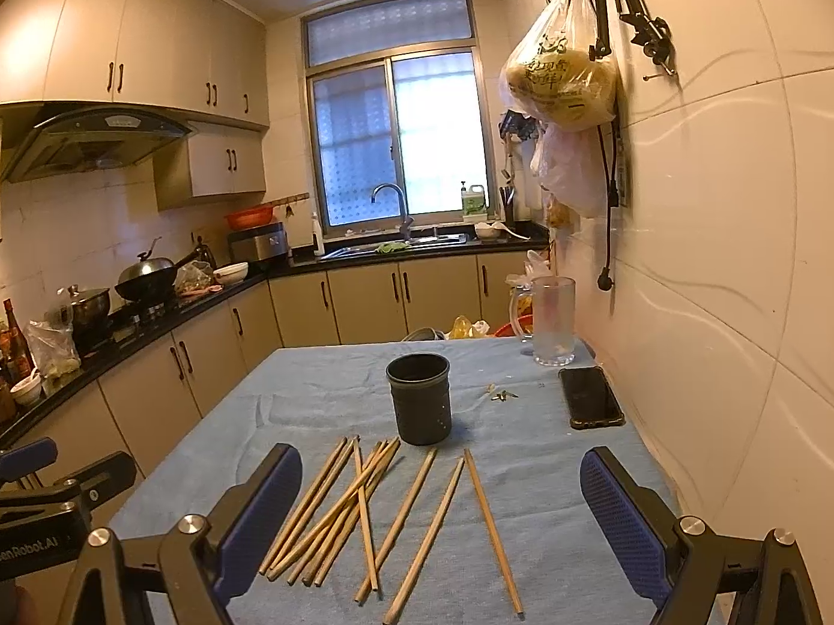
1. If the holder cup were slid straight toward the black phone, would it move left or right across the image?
right
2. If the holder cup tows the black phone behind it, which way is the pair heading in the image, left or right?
left
